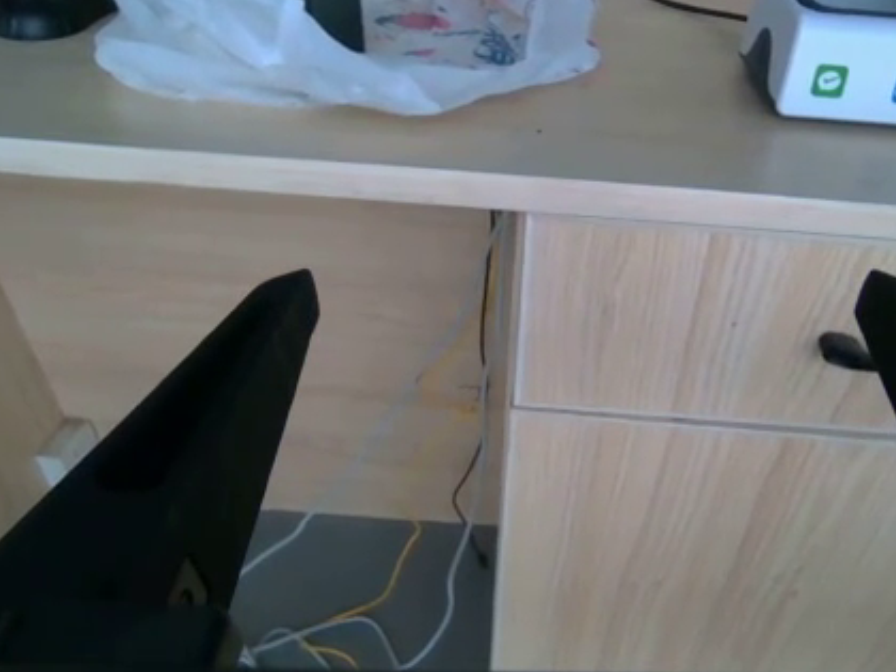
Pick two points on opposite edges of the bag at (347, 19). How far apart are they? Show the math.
Actual size ≈ 27.9 cm
Opposite edges: (114, 19), (592, 19)
Size in pixels = 592 - 114 = 478 px
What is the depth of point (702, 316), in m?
0.377
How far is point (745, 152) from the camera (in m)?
0.357
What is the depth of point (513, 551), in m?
0.500
